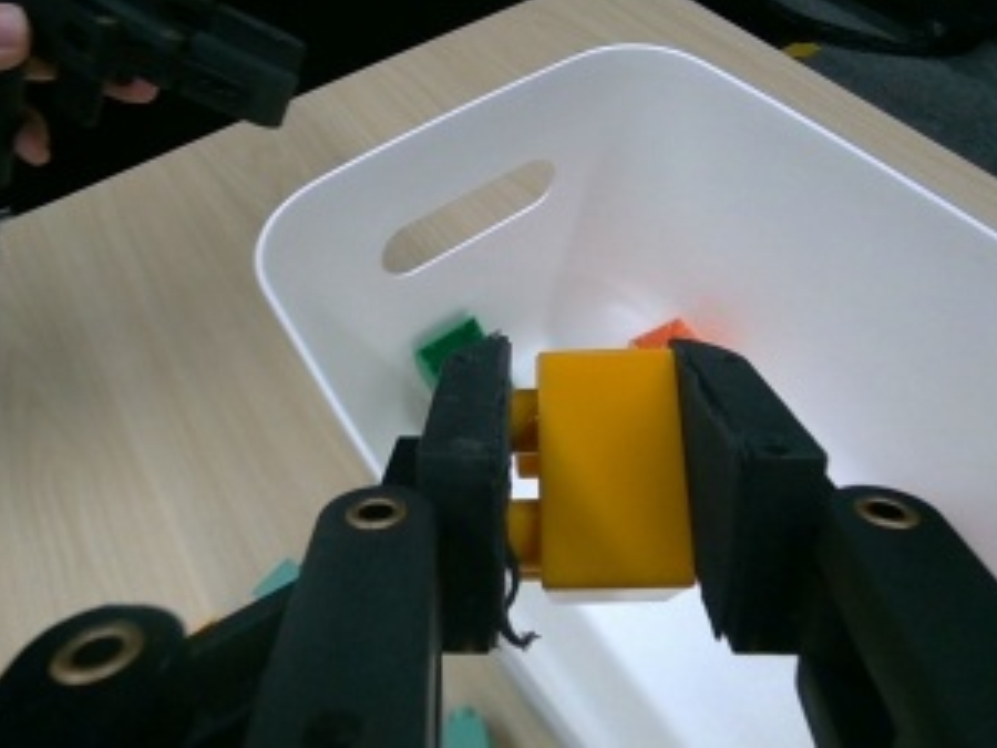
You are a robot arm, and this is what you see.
* **the yellow block at <613, 500> grasp width:** 1.8 cm
* **the yellow block at <613, 500> len:** 3.3 cm
